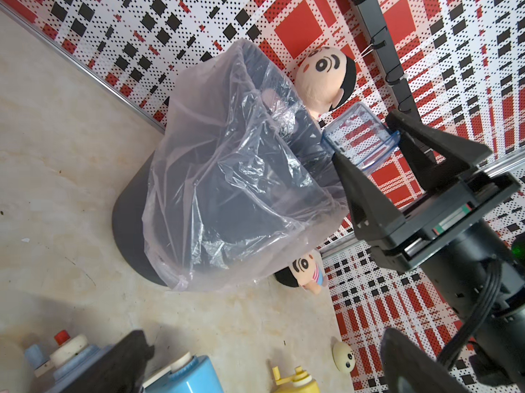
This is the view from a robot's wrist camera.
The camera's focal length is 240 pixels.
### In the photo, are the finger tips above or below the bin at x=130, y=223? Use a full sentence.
The finger tips appear below the bin at x=130, y=223 in the photo.

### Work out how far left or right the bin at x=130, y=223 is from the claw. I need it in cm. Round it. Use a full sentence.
To line the gripper up with the bin at x=130, y=223, it needs to move 17 cm to the left.

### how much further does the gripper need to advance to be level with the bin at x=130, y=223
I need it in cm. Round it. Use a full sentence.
Looking down the gripper's axis, the fingertips are behind the bin at x=130, y=223 by 21 cm.

